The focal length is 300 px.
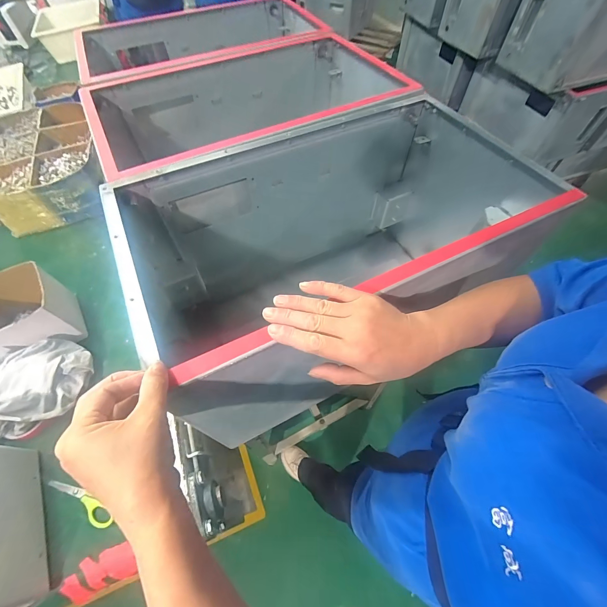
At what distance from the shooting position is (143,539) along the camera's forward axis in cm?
17.3

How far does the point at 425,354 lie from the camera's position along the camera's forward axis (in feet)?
0.86

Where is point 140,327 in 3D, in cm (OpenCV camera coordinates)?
(-14.7, 2.2, 27.1)

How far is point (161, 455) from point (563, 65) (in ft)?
5.42

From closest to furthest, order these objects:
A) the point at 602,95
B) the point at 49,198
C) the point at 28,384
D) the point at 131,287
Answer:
the point at 131,287, the point at 28,384, the point at 49,198, the point at 602,95

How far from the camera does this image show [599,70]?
1132 mm

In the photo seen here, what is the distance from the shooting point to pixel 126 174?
15.80 inches

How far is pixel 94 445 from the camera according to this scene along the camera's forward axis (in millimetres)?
180

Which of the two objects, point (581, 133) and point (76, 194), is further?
point (581, 133)

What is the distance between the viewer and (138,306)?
0.28 meters

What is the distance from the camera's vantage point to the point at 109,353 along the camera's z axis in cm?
58.9

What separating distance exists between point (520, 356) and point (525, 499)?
0.12 metres

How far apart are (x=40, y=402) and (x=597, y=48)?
74.81 inches

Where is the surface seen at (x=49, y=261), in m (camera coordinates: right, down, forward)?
(-0.644, -0.108, 0.761)

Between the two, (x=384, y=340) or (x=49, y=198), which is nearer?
(x=384, y=340)

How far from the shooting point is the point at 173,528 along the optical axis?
0.18 meters

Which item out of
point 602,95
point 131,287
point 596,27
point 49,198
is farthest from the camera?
point 602,95

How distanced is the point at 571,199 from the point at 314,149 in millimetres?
351

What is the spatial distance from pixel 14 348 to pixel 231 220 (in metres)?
0.45

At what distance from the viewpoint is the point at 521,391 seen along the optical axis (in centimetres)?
23.2

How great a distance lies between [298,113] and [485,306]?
683mm

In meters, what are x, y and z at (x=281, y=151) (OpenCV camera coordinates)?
(-0.033, -0.231, 0.457)
